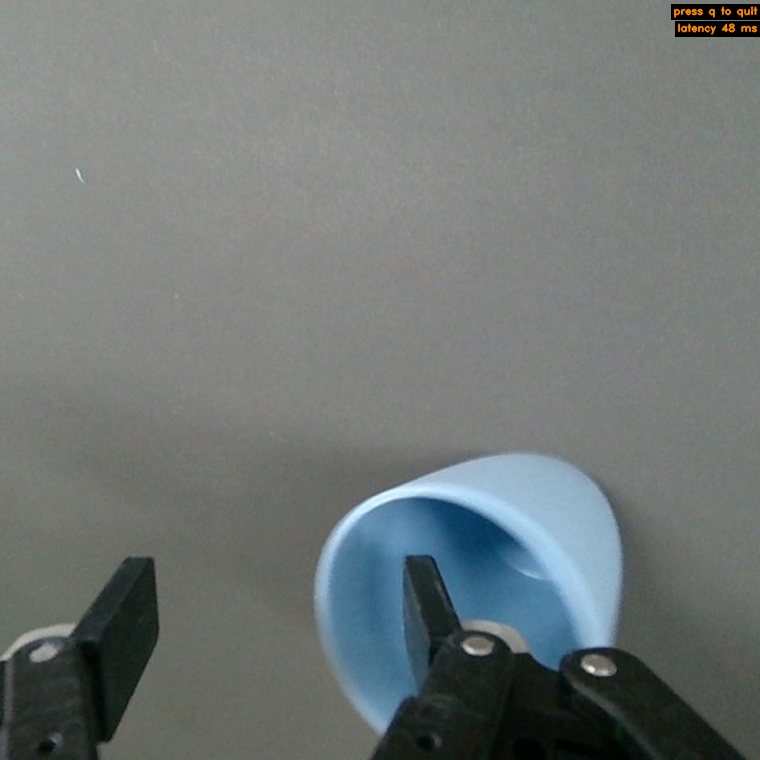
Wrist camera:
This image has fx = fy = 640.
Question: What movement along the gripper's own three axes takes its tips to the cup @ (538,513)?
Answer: 7.6 cm to the right; 1.7 cm up; 3.0 cm forward

